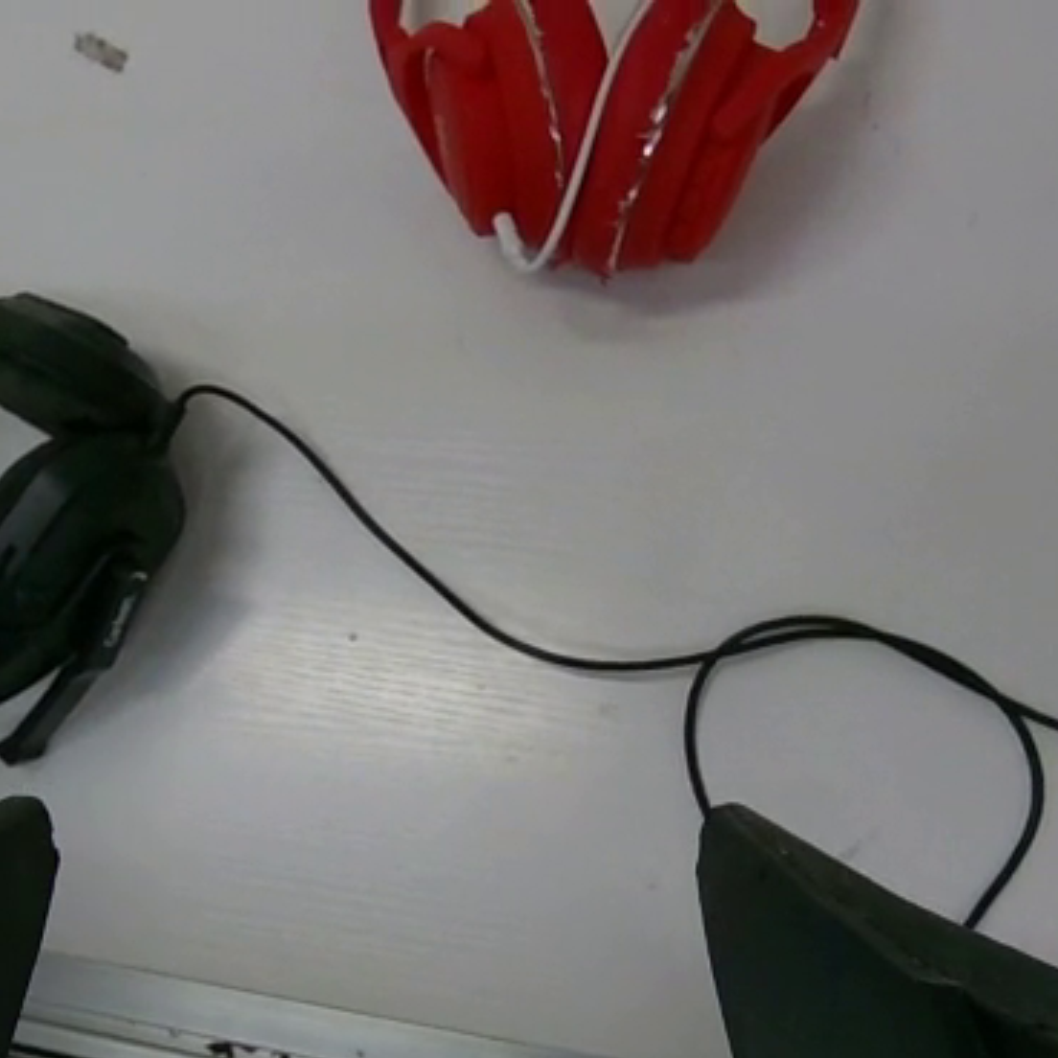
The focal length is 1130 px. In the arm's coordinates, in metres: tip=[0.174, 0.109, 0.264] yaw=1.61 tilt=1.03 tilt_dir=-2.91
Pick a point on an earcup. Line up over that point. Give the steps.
Earcup: pixel (47, 360)
Going straight down, the gripper lands at: (633, 826)
Offset right in the picture ≈ -0.189 m
Offset up in the picture ≈ 0.163 m
Picture right, in the arm's axes = (cos(yaw), sin(yaw)) = (cos(1.61), sin(1.61)) = (-0.039, 0.999)
Picture up, in the arm's axes = (-sin(yaw), cos(yaw)) = (-0.999, -0.039)
Move = offset right * picture right + offset up * picture up = -0.189 * (-0.039, 0.999) + 0.163 * (-0.999, -0.039) = (-0.155, -0.195) m
Target = tip + move = (0.174, 0.109) + (-0.155, -0.195) = (0.019, -0.086) m
Distance to move = sqrt((-0.155)^2 + (-0.195)^2) = 0.249 m
Lined up before moving (within 0.02 m)? 0.249 >= 0.02, so no
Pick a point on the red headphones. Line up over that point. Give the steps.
Red headphones: pixel (596, 159)
Going straight down, the gripper lands at: (633, 826)
Offset right in the picture ≈ 0.004 m
Offset up in the picture ≈ 0.204 m
Picture right, in the arm's axes = (cos(yaw), sin(yaw)) = (cos(1.61), sin(1.61)) = (-0.039, 0.999)
Picture up, in the arm's axes = (-sin(yaw), cos(yaw)) = (-0.999, -0.039)
Move = offset right * picture right + offset up * picture up = 0.004 * (-0.039, 0.999) + 0.204 * (-0.999, -0.039) = (-0.204, -0.004) m
Target = tip + move = (0.174, 0.109) + (-0.204, -0.004) = (-0.030, 0.105) m
Distance to move = sqrt((-0.204)^2 + (-0.004)^2) = 0.204 m
Lined up before moving (within 0.02 m)? 0.204 >= 0.02, so no
